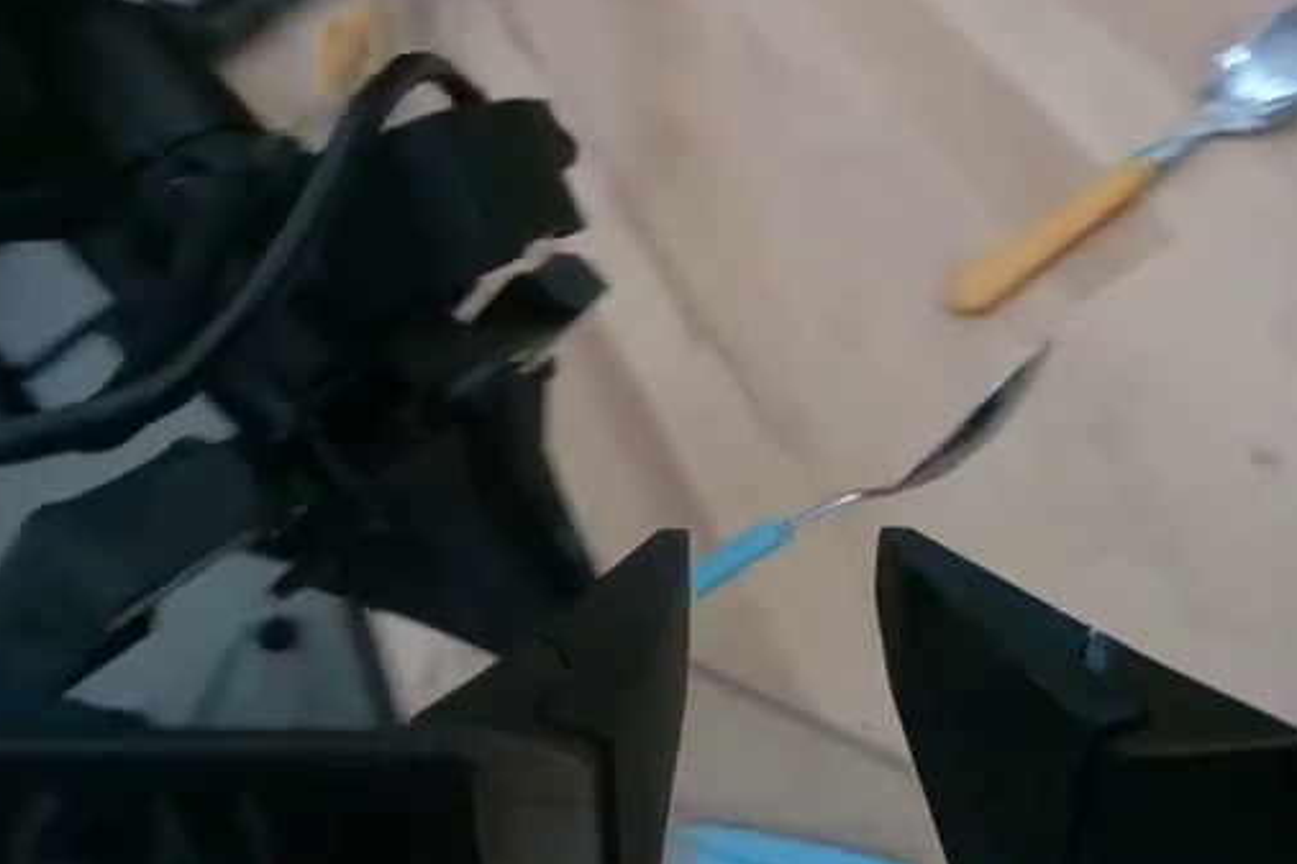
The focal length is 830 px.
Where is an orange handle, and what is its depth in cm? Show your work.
Location: (990, 280)
Edges: (952, 305), (1157, 168)
Span in the image = √((1157 - 952)² + (305 - 168)²) = 247 px
True span ≈ 10.4 cm
Depth = focal length · true span / span in the image = 830 · 10.4 / 247 = 34.9 cm
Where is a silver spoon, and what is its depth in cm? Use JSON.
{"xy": [1280, 70], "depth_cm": 33.4}
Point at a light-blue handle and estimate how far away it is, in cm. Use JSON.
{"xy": [752, 544], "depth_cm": 37.6}
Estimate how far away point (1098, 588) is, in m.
0.319
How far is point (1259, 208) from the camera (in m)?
0.338
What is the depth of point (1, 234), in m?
0.175
